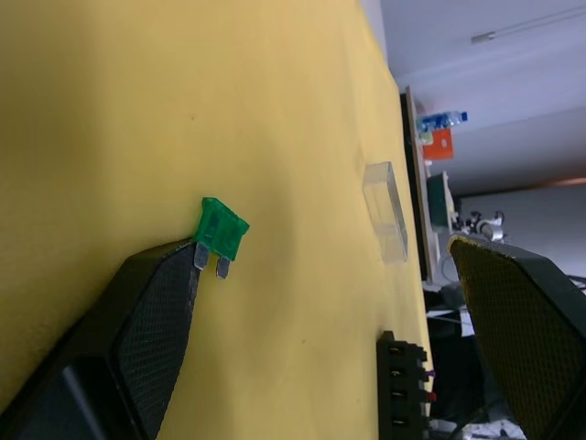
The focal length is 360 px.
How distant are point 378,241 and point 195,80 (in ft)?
0.84

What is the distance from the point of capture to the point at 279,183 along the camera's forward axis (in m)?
0.16

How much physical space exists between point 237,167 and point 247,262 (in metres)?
0.03

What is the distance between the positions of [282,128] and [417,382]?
0.671 feet

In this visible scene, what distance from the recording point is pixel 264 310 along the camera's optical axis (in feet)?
0.42

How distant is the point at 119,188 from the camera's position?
0.261 feet

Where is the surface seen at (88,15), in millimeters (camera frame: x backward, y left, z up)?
(-79, 45, 44)

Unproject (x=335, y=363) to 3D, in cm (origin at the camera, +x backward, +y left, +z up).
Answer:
(-18.7, -2.2, -7.6)

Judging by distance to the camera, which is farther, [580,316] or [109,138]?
[109,138]

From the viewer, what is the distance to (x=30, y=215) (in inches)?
2.46

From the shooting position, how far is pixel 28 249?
0.202 feet

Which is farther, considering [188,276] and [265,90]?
[265,90]

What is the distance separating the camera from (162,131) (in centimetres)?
9.5

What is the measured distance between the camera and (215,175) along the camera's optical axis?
0.372 ft

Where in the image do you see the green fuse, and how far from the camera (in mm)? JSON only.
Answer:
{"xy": [223, 229], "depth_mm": 107}

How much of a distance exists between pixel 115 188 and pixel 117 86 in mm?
25

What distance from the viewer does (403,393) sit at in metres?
0.26

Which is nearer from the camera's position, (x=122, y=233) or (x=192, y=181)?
(x=122, y=233)

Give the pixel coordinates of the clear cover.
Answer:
(385, 210)
